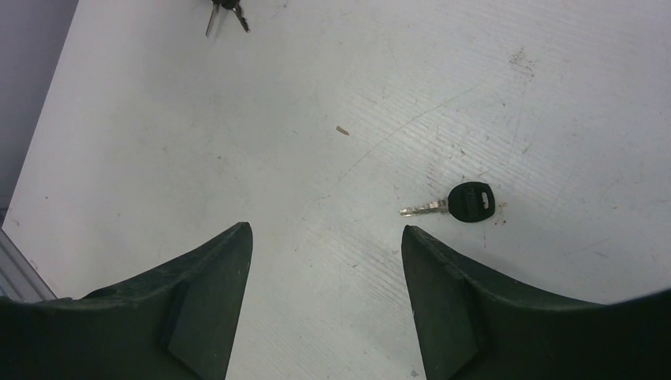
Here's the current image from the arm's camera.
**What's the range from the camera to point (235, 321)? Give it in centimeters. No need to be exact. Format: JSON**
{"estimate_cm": 12}

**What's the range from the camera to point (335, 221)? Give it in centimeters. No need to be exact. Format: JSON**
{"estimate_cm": 27}

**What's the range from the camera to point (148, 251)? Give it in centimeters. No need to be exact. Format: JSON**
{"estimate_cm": 35}

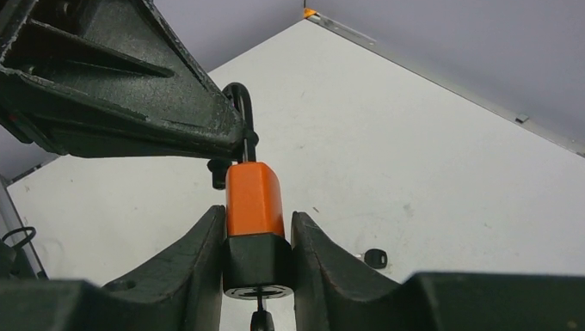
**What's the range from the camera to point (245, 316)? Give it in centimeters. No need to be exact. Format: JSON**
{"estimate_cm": 45}

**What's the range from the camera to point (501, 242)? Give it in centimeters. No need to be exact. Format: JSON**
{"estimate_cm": 50}

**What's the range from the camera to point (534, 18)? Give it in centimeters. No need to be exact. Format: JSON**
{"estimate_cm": 57}

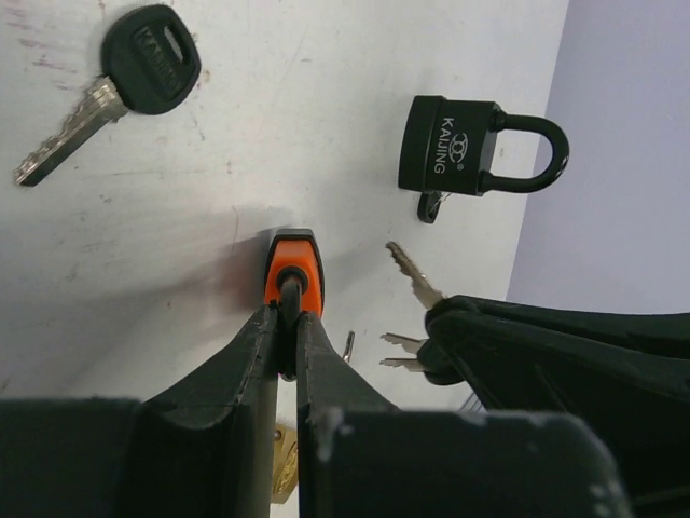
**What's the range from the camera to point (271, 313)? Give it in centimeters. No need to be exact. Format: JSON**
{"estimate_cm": 13}

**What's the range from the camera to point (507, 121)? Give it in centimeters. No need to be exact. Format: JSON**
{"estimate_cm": 27}

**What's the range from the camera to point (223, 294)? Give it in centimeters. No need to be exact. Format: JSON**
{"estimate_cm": 18}

